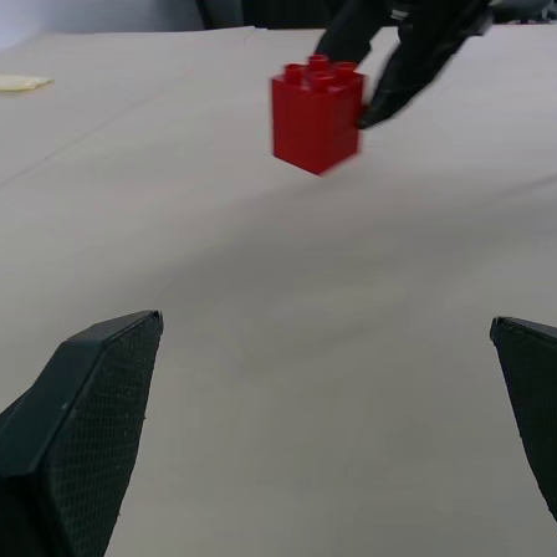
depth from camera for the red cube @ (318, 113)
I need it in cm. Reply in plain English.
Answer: The red cube @ (318, 113) sits 23.5 cm from the camera.
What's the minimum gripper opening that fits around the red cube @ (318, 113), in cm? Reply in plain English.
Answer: In reality, the red cube @ (318, 113) is 4.5 cm wide.
